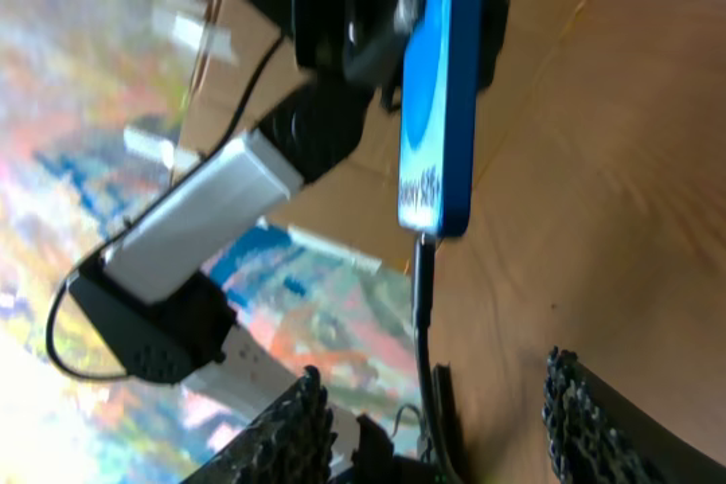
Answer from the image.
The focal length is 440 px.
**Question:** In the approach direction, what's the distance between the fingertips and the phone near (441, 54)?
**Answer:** 4.5 centimeters

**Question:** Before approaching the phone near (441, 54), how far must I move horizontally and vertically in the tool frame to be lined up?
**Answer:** 0.5 centimeters right; 6.8 centimeters up

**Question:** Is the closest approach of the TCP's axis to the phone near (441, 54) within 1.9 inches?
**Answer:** Nope

